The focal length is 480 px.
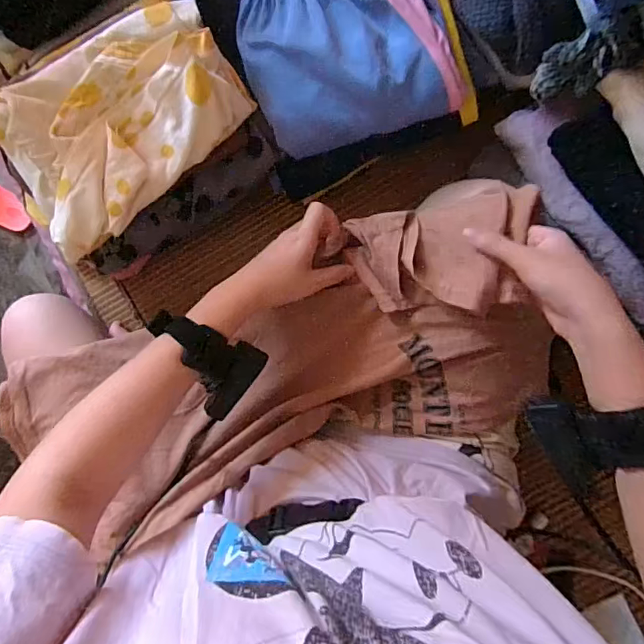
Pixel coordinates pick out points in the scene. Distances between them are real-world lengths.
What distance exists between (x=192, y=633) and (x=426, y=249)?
351 millimetres

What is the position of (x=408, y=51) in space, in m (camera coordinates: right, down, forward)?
(0.085, -0.274, 0.453)

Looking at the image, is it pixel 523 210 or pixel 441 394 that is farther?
pixel 441 394

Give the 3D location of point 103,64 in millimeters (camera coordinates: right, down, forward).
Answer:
(-213, -252, 402)

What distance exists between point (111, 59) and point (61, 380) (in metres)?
0.330

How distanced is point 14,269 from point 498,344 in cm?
97.0

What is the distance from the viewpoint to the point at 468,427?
0.503 m

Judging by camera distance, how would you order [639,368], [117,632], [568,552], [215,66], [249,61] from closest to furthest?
[117,632]
[639,368]
[215,66]
[249,61]
[568,552]

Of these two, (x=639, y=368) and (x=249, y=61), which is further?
(x=249, y=61)

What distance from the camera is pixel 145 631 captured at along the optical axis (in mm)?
269

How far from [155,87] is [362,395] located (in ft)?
1.209

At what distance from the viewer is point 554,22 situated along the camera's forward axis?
1.366ft

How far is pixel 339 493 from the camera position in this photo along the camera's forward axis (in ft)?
1.460

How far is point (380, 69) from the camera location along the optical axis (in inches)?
17.64

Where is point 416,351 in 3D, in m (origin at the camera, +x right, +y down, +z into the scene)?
(0.086, 0.021, 0.492)

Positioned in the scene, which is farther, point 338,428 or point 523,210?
point 338,428

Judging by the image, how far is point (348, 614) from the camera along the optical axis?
27.2 cm

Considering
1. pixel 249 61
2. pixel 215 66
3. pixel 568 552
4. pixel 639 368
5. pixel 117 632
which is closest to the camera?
pixel 117 632

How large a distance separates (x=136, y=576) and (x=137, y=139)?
362 mm

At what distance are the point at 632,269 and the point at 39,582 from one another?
1.718ft

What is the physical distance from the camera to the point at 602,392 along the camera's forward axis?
0.389 metres

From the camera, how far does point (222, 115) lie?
0.434 m

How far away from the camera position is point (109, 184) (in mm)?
417
